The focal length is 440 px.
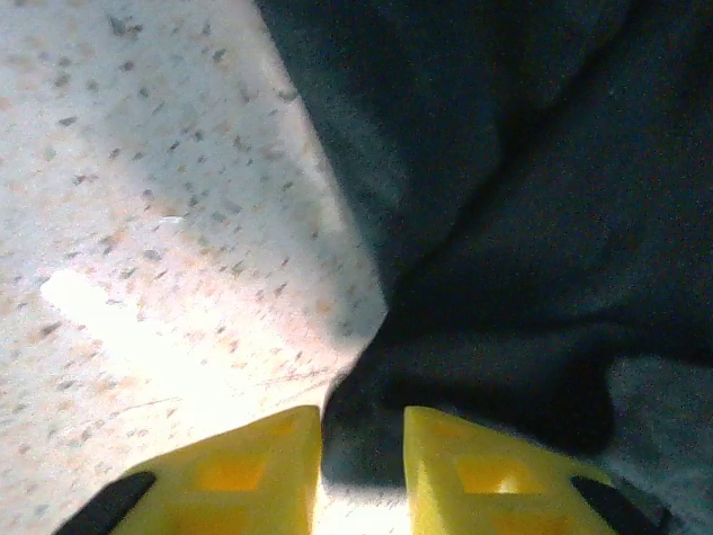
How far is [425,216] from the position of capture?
0.383 feet

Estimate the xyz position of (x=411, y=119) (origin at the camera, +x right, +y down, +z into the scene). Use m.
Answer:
(0.013, -0.035, 0.104)

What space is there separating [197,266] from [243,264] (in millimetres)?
12

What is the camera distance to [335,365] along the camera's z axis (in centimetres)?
14.2

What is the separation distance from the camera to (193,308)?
0.389ft

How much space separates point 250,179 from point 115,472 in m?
0.100

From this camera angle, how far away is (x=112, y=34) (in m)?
0.088

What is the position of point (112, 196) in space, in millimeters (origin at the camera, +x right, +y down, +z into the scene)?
(-57, -16, 101)

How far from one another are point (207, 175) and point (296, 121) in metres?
0.025

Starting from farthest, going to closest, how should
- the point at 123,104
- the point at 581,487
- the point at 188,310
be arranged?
the point at 188,310 → the point at 123,104 → the point at 581,487

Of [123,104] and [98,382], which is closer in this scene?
[123,104]

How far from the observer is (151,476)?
63mm

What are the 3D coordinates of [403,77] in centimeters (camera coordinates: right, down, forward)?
(1.1, -4.3, 9.9)

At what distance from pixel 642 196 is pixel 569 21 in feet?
0.186

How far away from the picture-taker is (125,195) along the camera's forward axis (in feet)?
0.334

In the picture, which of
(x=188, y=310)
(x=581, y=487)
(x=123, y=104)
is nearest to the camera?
(x=581, y=487)

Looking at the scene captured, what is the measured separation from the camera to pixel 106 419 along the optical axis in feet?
0.408

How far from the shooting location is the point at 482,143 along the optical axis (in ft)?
0.366

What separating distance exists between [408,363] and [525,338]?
3.8 cm

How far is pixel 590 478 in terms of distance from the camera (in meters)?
0.063

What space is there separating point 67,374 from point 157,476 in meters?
0.071

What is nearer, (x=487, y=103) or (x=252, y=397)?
(x=487, y=103)

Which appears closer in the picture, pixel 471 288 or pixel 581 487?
pixel 581 487
